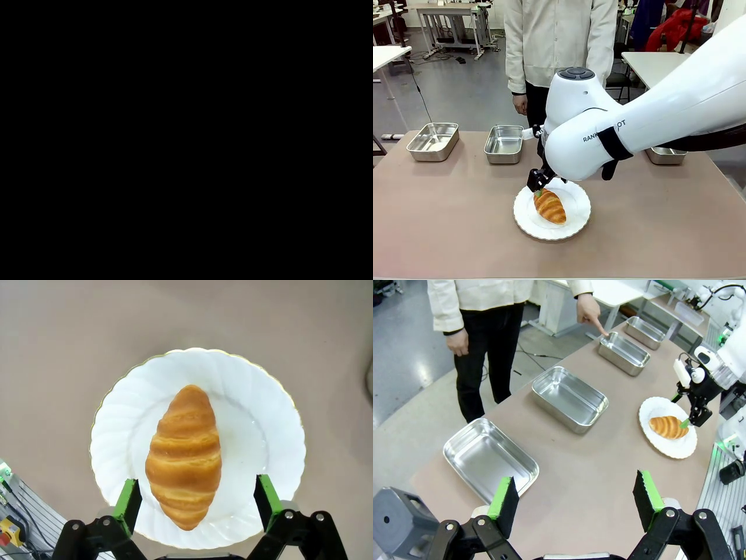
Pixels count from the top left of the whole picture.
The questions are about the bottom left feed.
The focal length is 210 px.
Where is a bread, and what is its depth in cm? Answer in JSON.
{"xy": [183, 454], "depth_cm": 16.7}
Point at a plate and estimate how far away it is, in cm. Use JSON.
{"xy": [266, 412], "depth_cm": 18.5}
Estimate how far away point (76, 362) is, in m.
0.196
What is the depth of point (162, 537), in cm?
22.7
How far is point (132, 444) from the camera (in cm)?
20.5
